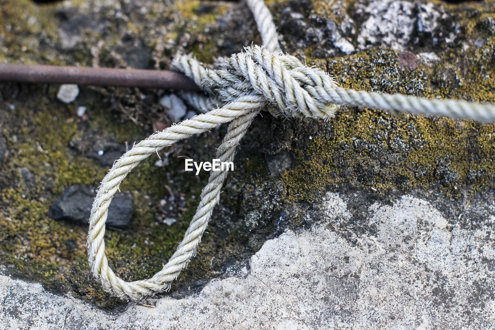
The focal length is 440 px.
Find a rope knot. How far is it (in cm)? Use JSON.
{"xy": [267, 82], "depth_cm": 25.4}
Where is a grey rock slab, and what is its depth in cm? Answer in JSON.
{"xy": [83, 204], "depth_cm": 31.0}
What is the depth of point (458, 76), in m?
0.302
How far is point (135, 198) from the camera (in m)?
0.317
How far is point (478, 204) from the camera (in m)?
0.281
